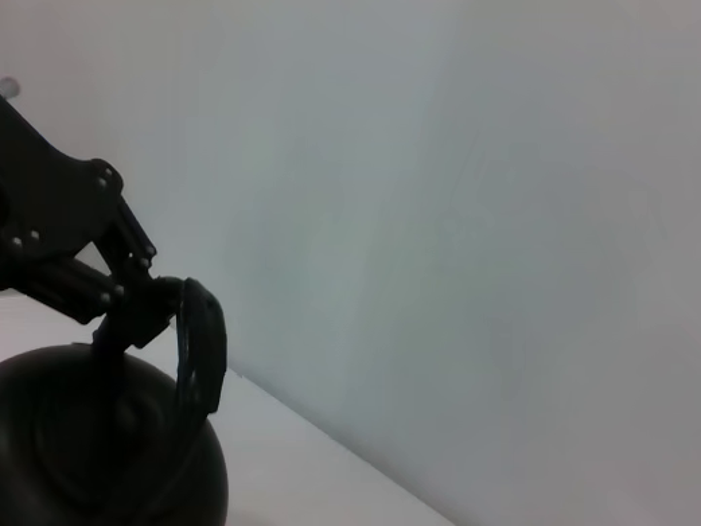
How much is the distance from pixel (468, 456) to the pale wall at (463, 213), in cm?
15.5 cm
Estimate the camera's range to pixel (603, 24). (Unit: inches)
16.4 in
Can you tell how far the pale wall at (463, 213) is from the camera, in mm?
498 mm
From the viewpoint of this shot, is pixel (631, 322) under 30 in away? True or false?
True
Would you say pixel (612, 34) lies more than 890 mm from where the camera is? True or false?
False
